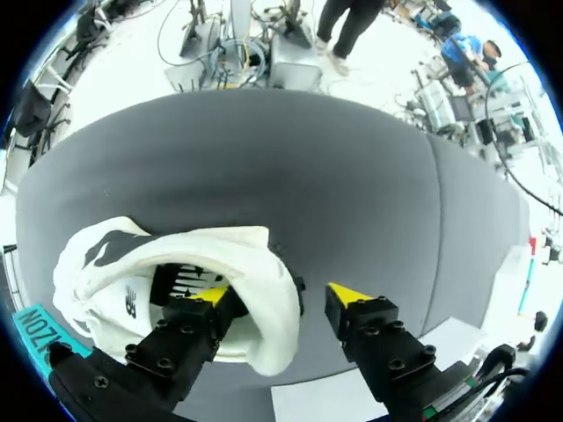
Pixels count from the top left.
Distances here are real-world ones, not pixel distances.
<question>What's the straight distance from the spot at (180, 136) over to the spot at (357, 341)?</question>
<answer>22.1 centimeters</answer>
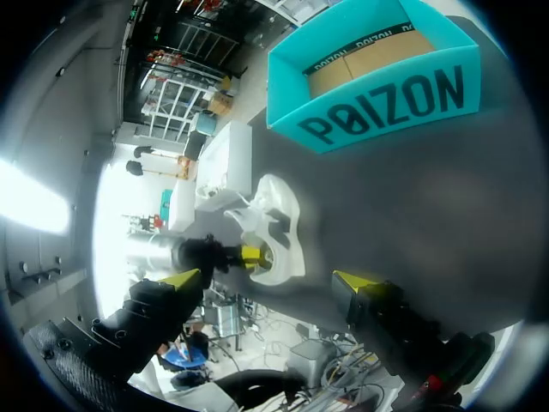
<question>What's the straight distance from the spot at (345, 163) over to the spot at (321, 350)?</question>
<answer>115.5 centimeters</answer>
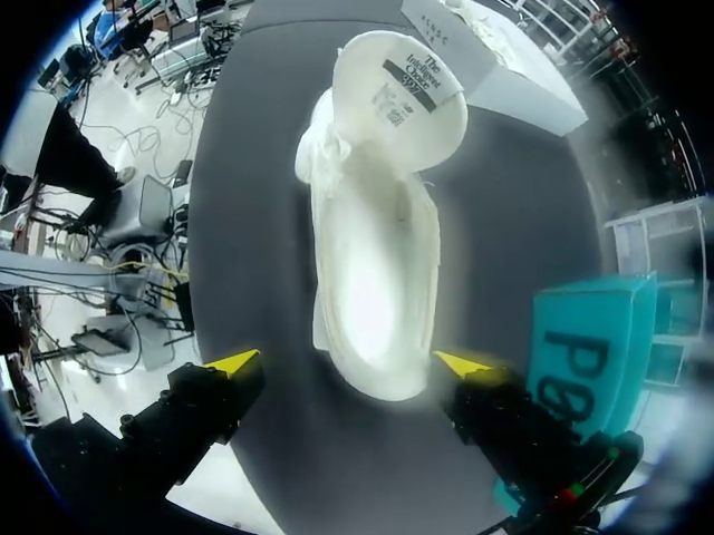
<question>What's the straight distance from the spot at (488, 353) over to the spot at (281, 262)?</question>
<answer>25.5 centimeters</answer>
